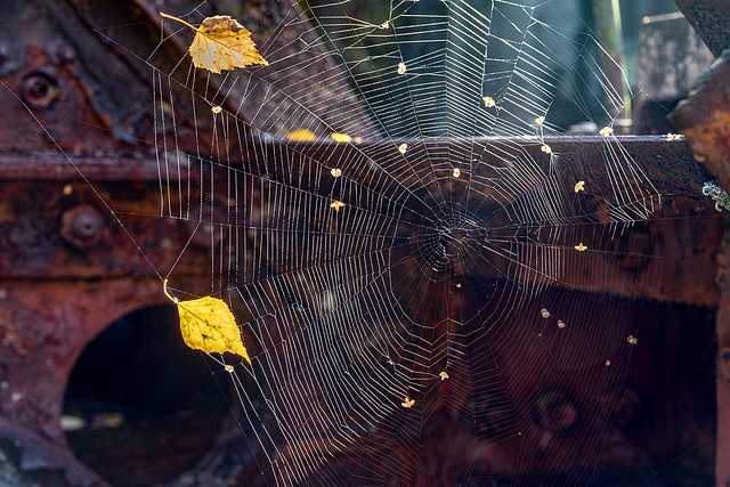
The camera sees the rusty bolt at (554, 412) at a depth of 0.398 metres.
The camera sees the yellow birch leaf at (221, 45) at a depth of 0.338 metres.
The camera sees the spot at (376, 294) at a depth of 0.446 metres.
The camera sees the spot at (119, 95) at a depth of 0.351 metres.
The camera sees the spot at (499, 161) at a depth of 0.376 metres.
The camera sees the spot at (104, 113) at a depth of 0.348 metres.
